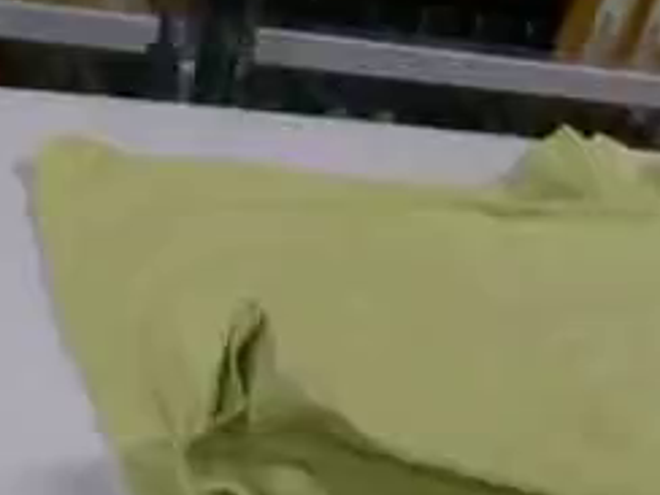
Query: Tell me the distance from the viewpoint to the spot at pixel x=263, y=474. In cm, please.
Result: 25.2 centimetres
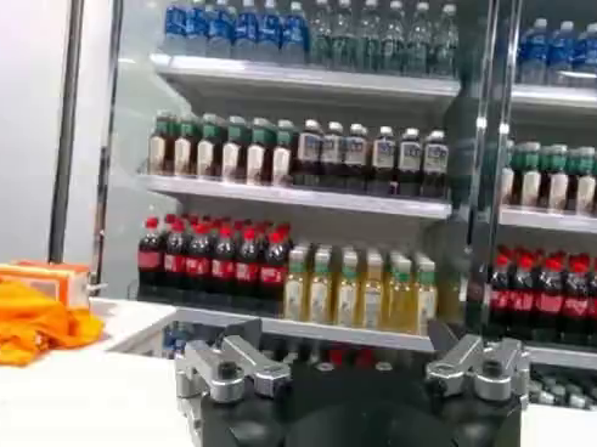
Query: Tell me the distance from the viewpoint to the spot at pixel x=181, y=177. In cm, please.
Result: 116.1 centimetres
